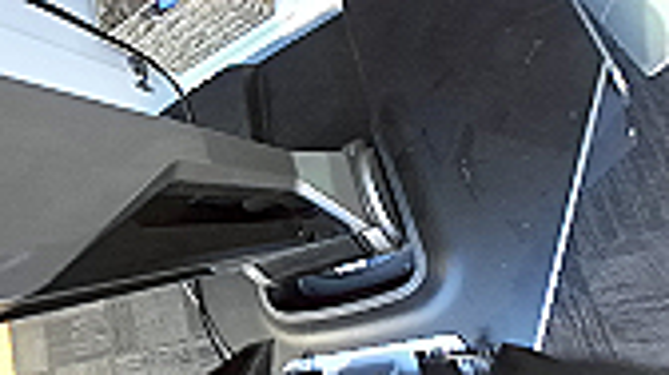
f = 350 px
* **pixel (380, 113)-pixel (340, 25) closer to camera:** pixel (380, 113)
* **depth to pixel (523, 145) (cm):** 34.9
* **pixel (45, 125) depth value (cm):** 11.8
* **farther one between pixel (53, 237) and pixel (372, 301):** pixel (372, 301)
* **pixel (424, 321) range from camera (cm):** 36.6
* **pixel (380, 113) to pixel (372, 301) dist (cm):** 22.1
